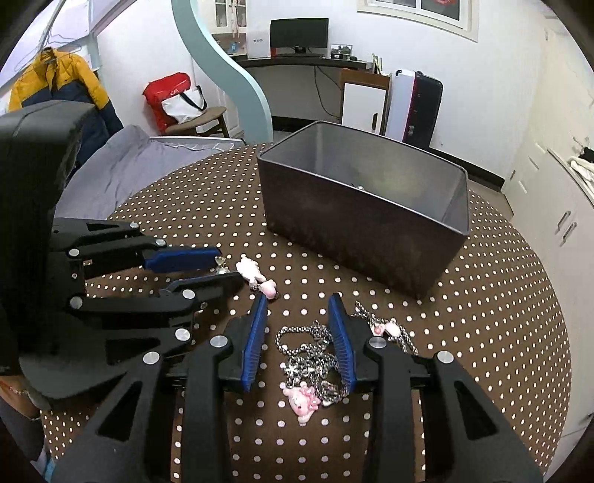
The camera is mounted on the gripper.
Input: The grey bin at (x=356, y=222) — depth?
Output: 134 millimetres
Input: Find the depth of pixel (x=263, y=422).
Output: 95 millimetres
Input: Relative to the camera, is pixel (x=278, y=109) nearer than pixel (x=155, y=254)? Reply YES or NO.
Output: NO
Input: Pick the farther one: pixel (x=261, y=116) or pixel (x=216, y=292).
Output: Pixel (x=261, y=116)
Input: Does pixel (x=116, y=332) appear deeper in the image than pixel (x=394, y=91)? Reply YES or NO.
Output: NO
